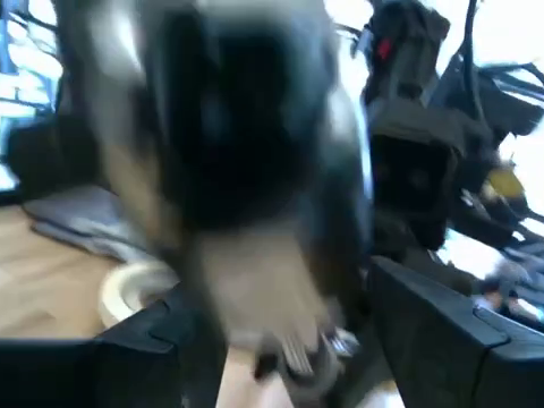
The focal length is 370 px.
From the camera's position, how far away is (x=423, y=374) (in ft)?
0.241

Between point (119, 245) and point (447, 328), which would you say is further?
point (119, 245)

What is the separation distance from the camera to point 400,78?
368 millimetres

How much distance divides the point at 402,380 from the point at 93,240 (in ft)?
1.518

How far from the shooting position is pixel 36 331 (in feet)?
1.033

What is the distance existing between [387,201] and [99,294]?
33.5 cm

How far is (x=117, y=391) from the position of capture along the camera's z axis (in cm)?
4.0

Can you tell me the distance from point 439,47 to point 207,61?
1.276ft

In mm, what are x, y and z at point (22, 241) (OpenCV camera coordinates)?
(-300, 46, 425)

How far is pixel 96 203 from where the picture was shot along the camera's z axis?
55.6 cm

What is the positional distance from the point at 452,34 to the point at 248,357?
0.397 m

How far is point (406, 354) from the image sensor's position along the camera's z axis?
8.0 cm

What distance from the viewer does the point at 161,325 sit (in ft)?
0.208

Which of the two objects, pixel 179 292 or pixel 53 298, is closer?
pixel 179 292

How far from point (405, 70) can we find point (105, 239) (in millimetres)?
405

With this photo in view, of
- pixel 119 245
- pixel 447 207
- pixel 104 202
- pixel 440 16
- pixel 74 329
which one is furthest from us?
pixel 104 202

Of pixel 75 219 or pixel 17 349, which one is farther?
pixel 75 219

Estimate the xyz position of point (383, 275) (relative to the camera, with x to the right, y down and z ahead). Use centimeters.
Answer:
(2.7, 1.8, 9.0)

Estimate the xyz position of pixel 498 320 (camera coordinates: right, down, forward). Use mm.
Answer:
(41, 21, 68)

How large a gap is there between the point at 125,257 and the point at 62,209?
13.9 centimetres

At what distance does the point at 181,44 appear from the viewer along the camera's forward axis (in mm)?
62

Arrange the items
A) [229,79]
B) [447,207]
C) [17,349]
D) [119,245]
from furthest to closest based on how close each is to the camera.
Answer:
[119,245] > [447,207] > [229,79] > [17,349]

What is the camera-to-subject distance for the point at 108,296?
0.339 meters
